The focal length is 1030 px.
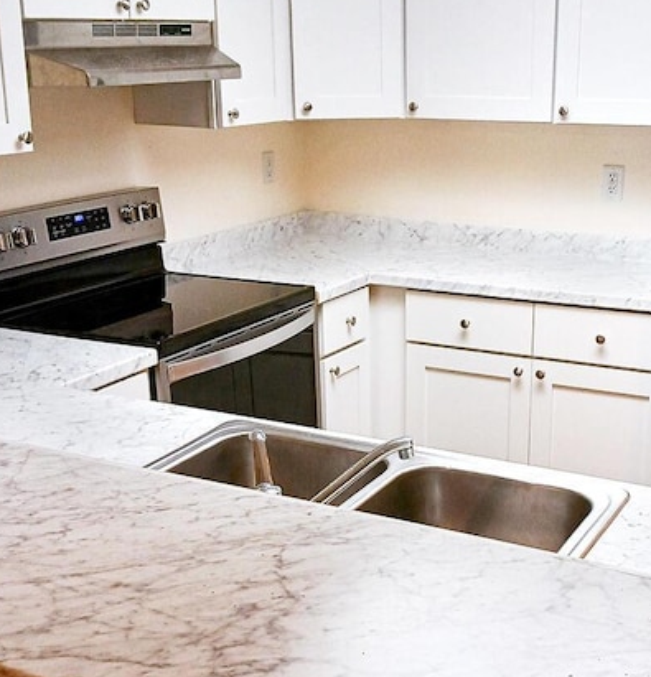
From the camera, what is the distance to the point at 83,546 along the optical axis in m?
1.11

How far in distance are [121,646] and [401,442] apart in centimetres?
87

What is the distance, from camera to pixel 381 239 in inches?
159

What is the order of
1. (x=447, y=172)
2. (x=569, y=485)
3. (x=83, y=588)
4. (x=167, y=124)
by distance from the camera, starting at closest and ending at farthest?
1. (x=83, y=588)
2. (x=569, y=485)
3. (x=167, y=124)
4. (x=447, y=172)

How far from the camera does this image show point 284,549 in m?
1.08

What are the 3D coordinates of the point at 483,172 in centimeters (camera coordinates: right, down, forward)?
(59, -62, 381)

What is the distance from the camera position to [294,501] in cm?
123

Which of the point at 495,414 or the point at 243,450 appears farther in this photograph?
the point at 495,414

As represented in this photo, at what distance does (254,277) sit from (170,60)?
0.81 metres

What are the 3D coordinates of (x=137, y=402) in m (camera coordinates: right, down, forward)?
(-0.36, 0.12, 2.06)

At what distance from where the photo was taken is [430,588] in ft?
3.27

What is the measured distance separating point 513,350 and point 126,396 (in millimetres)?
1319

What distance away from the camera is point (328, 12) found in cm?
339

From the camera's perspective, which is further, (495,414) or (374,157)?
(374,157)

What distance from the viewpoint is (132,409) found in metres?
2.01

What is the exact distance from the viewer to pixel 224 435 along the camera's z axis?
1.86 meters

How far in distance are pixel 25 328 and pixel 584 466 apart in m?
1.73

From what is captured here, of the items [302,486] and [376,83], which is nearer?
[302,486]

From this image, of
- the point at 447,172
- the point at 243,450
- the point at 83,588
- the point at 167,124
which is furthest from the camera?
the point at 447,172

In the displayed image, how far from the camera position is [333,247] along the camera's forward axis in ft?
12.8

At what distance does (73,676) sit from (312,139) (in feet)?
11.2

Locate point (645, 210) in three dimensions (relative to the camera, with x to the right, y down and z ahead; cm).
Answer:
(112, -45, 354)

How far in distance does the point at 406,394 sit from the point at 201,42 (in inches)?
52.2
